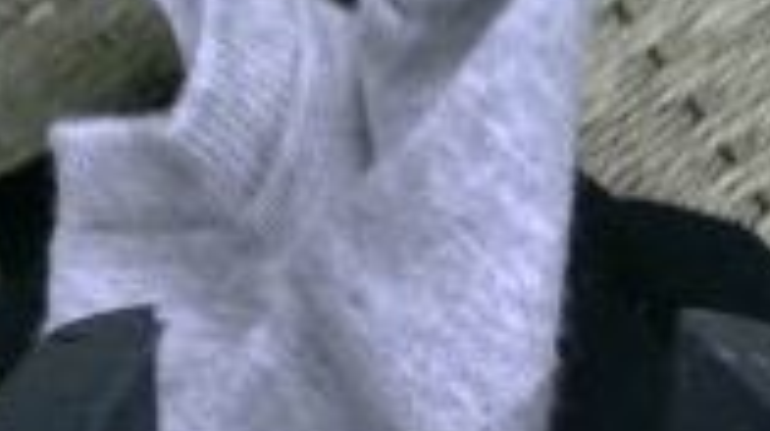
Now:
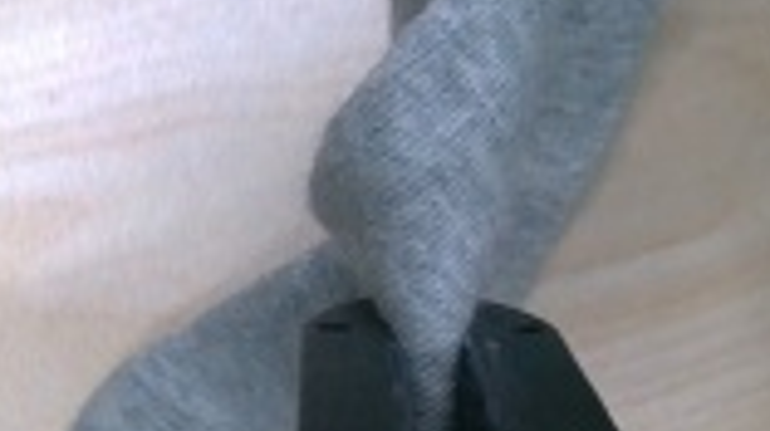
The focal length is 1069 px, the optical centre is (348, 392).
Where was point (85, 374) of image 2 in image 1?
out of view
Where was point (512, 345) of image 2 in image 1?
on the gripper
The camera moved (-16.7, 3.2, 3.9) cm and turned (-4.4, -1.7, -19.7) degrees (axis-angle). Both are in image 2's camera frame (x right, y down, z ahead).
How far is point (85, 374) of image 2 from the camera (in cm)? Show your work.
Same point in image 1: out of view, so can't triangulate
Depth by eye ≈ 14.6 cm
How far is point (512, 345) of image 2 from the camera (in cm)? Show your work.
Same point in image 1: it moves with the camera, so can't triangulate
Depth by eye ≈ 10.7 cm
